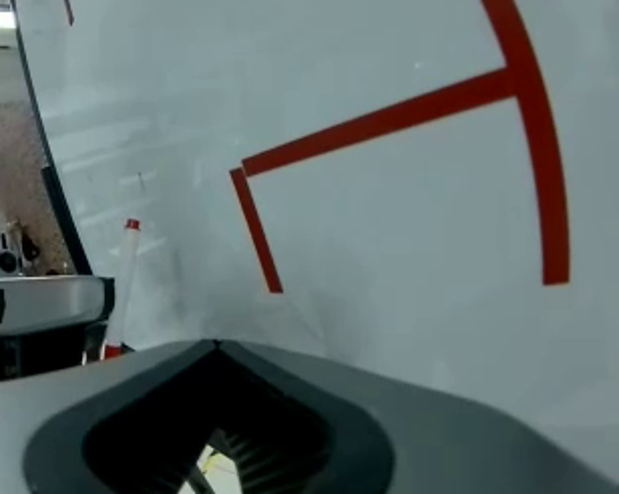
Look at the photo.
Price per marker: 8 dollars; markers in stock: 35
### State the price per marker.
The price per marker is 8 dollars.

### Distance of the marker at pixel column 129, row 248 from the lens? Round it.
The depth is 15cm.

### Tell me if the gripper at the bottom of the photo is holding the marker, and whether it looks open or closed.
I can't tell for sure whether the gripper is open or closed because its fingertips aren't clearly visible, but it isn't holding the marker.

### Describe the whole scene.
A pale, smooth surface with several strips of red on it fills most of the view. A slim white object with red ends, which looks like a marker, is on the left, and dark and grey gripper parts run along the bottom. A bit of brownish floor shows past the surface's edge at the left.

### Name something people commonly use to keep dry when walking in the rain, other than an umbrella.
A raincoat

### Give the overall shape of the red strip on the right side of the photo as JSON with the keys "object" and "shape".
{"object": "red strip", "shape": "long, narrow curved band"}

